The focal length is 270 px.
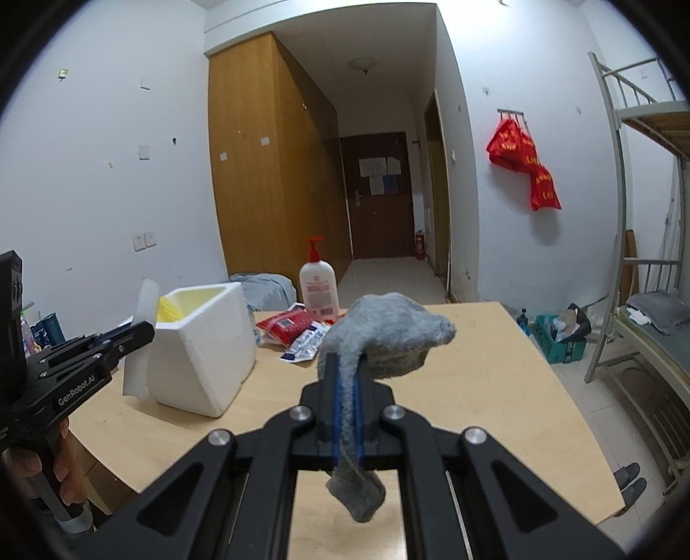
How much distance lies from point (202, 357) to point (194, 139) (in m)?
1.898

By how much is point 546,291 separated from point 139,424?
7.203ft

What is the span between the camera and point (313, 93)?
7.786 ft

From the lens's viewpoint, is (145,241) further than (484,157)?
No

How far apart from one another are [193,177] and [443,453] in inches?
80.38

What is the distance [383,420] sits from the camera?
73mm

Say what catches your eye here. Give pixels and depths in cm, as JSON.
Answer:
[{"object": "pump lotion bottle", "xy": [318, 286], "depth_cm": 60.2}, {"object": "grey sock", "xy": [388, 331], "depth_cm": 13.3}, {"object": "white foam box", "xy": [207, 344], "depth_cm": 34.1}]

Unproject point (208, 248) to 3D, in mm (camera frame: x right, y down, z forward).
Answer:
(-1018, -336, 1764)

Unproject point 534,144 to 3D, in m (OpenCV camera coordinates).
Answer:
(1.242, -0.981, 1.192)

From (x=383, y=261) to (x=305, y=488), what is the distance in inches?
157.61

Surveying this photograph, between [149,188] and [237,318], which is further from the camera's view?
[149,188]

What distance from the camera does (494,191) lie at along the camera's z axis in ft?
4.520

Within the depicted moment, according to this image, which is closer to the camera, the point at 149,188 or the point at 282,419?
the point at 282,419

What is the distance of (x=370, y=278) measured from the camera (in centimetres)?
340.6

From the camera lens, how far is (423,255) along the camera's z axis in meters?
3.998

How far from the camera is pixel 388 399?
0.087 meters

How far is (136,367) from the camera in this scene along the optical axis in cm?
16.3

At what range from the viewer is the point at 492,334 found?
1.594 feet
